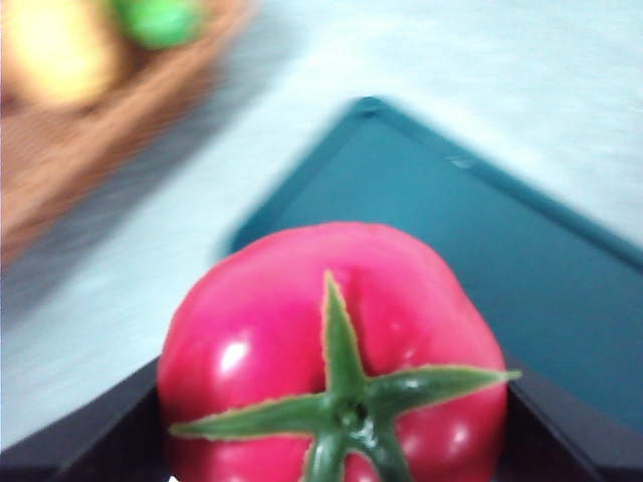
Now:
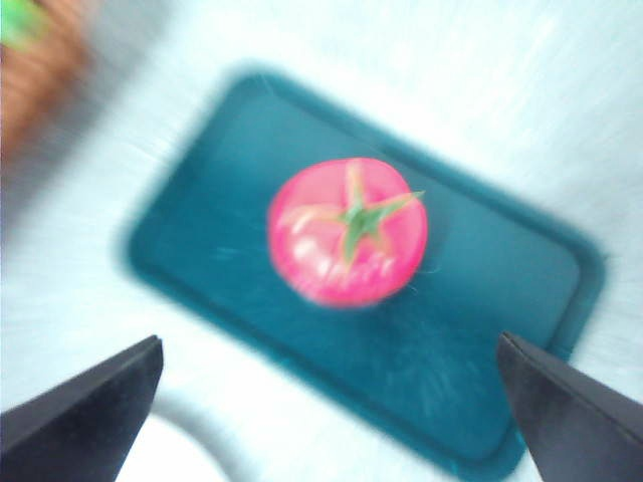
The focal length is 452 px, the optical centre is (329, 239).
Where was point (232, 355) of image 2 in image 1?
hidden
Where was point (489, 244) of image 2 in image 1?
[607, 287]
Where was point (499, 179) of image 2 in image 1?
[614, 223]
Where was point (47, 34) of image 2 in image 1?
[199, 38]
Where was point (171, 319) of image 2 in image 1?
hidden
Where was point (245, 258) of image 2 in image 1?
hidden
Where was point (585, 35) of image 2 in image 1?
out of view
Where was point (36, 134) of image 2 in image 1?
[153, 137]
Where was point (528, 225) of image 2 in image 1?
out of view
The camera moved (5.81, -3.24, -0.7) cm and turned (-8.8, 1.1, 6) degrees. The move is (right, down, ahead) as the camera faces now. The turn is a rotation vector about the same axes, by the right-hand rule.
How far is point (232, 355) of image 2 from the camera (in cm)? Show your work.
In image 1: hidden, so can't triangulate
Depth ≈ 26.6 cm
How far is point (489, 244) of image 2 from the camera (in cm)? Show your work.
In image 1: (607, 287)
Lens distortion: small
With the camera's turn undone = (607, 287) rotated by (8.8, -1.1, -6) degrees = (595, 189)
Disparity in x = 595 - 489 = 106 px
Pixels from centre = 595 - 329 = 266 px
Depth = (focal length * move right - pixels from centre * move ahead) / disparity = (452 * 5.81 - 266 * (-0.7)) / 106 = (2626.12 - (-186.2)) / 106 = 2812.32 / 106 = 26.5 cm
